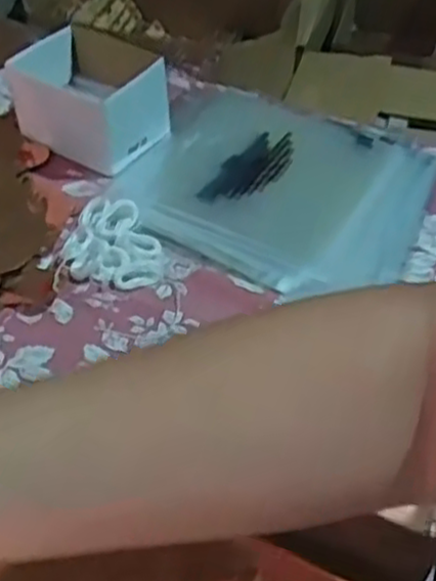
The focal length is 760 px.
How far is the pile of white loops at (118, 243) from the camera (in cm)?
61.5
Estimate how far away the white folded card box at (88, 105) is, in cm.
71.0
